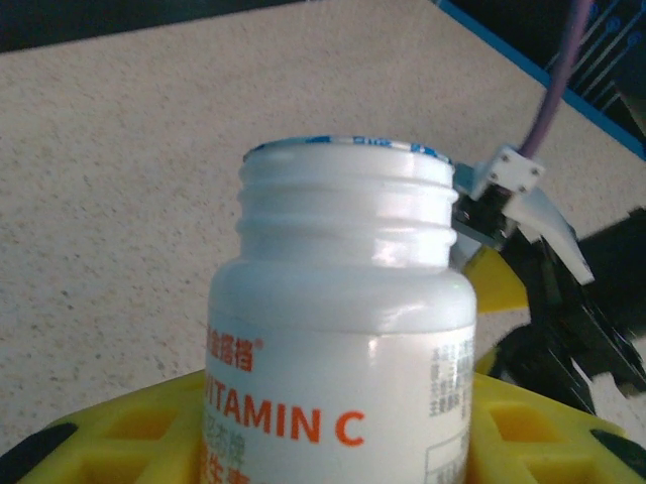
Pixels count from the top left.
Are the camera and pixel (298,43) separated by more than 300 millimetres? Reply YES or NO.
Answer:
YES
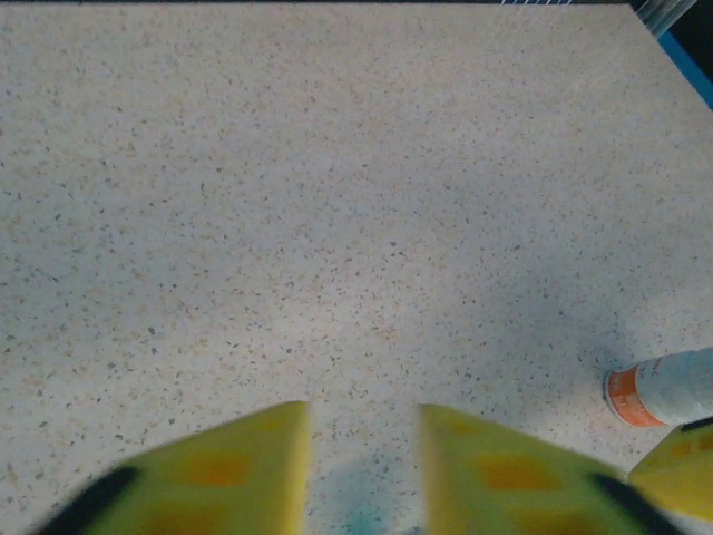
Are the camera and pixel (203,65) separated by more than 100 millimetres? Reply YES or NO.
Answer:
YES
